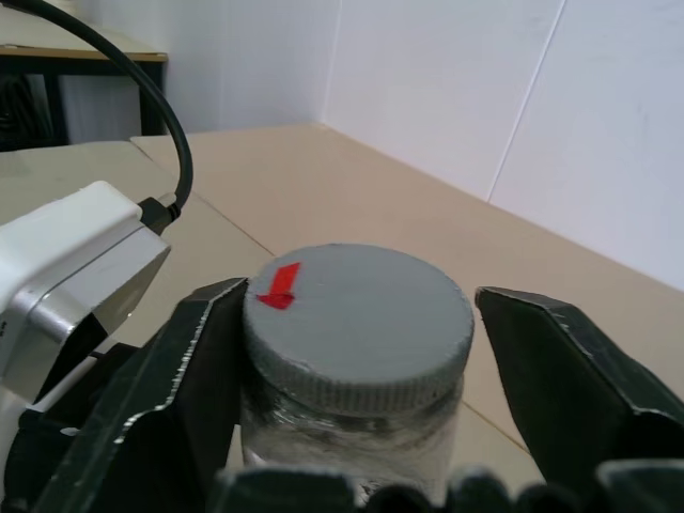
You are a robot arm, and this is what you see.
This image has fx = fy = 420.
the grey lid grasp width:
42 mm.
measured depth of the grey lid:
74 mm.
